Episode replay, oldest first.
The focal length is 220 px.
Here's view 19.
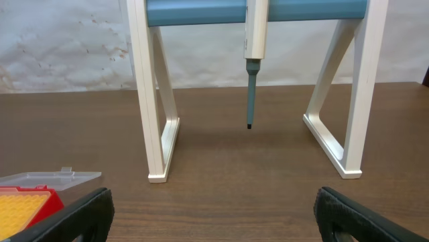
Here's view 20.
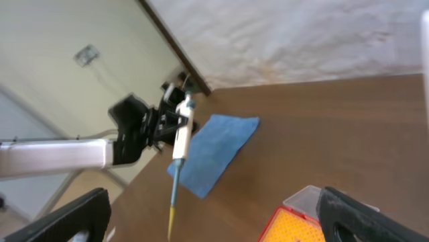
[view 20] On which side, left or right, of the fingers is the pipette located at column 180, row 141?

Left.

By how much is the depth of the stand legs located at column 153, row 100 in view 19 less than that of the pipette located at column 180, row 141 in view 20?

12.7 cm.

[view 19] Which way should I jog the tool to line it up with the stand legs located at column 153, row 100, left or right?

Left.

